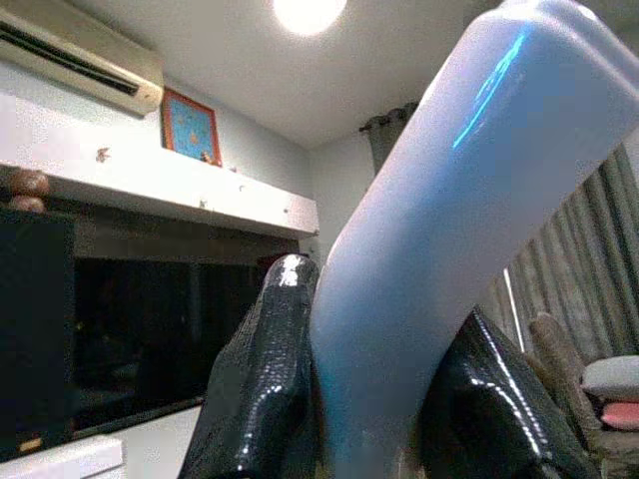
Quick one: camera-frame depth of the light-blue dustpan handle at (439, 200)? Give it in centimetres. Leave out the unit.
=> 5.8
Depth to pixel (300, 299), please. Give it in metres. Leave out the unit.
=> 0.071
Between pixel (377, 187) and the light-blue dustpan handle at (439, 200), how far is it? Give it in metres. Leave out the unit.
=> 0.010
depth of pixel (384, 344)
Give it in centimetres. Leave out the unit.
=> 6.0
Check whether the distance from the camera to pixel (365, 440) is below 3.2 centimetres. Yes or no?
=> no
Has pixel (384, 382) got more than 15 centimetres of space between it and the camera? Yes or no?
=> no
